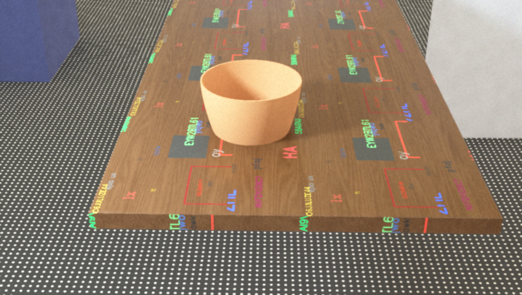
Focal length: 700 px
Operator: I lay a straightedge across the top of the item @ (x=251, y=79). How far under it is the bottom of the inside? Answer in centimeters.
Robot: 8.5 centimeters
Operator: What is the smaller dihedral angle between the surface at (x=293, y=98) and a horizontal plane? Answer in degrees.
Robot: 84 deg
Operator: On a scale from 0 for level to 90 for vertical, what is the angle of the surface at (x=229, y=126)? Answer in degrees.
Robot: 77 deg
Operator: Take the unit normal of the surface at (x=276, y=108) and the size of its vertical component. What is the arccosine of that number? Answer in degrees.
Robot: 83 deg
